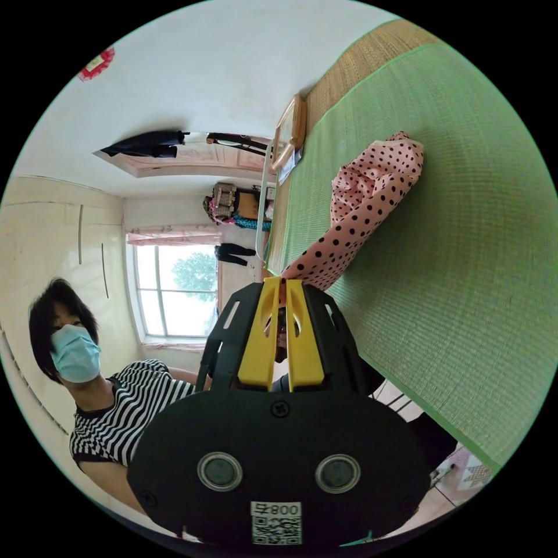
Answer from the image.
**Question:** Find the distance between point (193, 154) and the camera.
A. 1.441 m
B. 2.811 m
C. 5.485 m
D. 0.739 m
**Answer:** A. 1.441 m

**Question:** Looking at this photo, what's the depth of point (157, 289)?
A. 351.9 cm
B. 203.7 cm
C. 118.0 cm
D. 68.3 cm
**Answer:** A. 351.9 cm

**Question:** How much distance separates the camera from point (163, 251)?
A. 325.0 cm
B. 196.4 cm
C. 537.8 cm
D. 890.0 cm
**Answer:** A. 325.0 cm

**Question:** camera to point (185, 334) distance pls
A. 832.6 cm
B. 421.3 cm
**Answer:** B. 421.3 cm

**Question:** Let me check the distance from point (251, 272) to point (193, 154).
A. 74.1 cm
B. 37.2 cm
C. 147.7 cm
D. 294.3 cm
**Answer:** D. 294.3 cm

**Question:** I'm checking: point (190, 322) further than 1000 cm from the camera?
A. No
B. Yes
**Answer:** A. No

